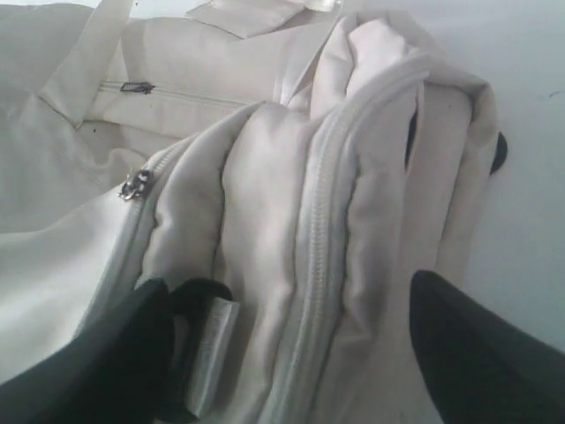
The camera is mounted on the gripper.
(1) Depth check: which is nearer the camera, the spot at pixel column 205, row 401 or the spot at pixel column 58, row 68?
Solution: The spot at pixel column 205, row 401
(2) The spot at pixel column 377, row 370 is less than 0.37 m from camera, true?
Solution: Yep
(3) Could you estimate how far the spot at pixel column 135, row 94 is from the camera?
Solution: 0.366 m
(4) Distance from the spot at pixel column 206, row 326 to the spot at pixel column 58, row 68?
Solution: 0.298 m
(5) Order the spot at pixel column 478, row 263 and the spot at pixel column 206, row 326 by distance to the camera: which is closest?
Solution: The spot at pixel column 206, row 326
